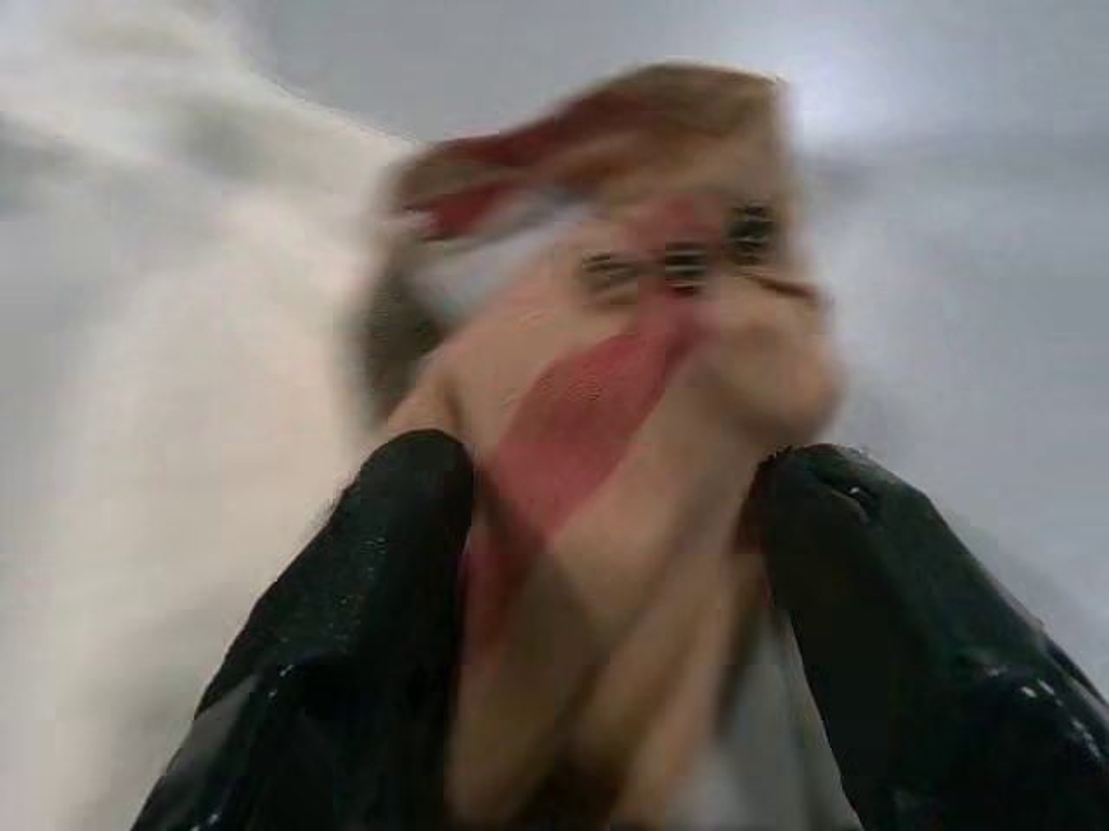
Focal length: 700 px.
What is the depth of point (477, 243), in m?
0.128
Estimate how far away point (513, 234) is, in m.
0.127
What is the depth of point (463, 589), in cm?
8.6
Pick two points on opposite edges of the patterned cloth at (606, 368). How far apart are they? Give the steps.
True span ≈ 11.2 cm
Edges: (561, 110), (679, 780)
Span in the image = √((679 - 561)² + (780 - 110)²) = 680 px
